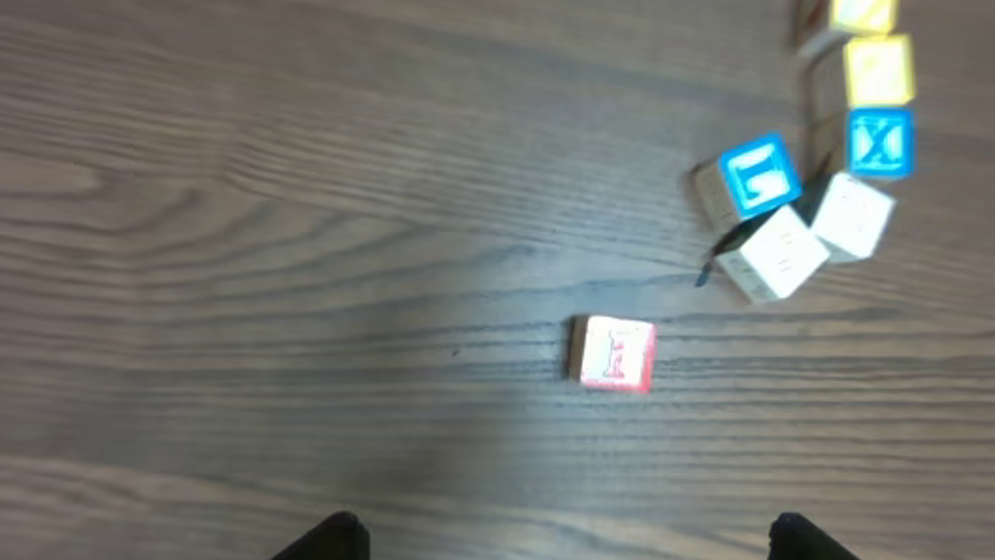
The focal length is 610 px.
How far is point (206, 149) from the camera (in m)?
0.26
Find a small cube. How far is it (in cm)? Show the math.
Location: (613, 340)
Edges: (609, 388), (617, 319)
Size in pixels = √((617 − 609)² + (388 − 319)²) = 69 px
Physical size ≈ 2.9 cm
Distance = focal length × physical size ÷ size in pixels = 610 × 2.9 ÷ 69 = 25.6 cm
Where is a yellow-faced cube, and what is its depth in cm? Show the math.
Location: (833, 27)
Edges: (796, 25), (894, 25)
Size in pixels = 894 − 796 = 98 px
Physical size ≈ 4.3 cm
Distance = focal length × physical size ÷ size in pixels = 610 × 4.3 ÷ 98 = 26.8 cm
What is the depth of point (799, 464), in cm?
29.8
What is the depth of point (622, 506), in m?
0.29
